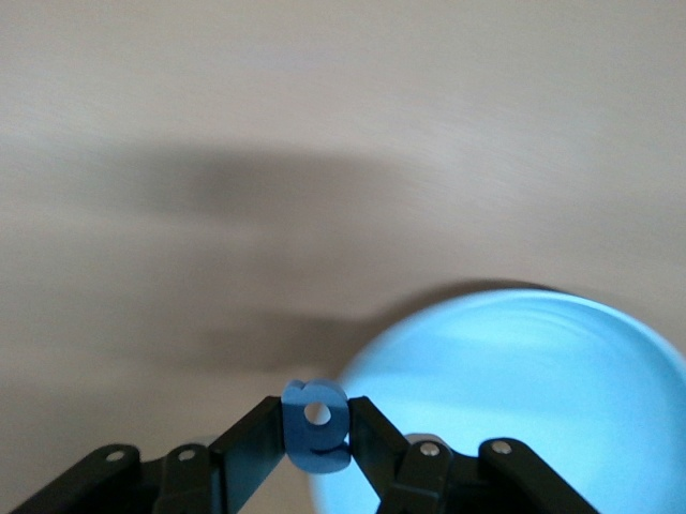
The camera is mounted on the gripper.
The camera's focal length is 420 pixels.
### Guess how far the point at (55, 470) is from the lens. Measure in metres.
0.25 m.

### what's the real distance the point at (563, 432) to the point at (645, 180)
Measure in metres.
0.14 m.

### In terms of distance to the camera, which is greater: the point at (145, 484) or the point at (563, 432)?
The point at (563, 432).

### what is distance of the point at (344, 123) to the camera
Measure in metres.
0.20 m.

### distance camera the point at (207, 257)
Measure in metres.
0.22 m.

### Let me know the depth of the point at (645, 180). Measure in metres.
0.20 m.

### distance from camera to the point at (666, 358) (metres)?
0.20 m.

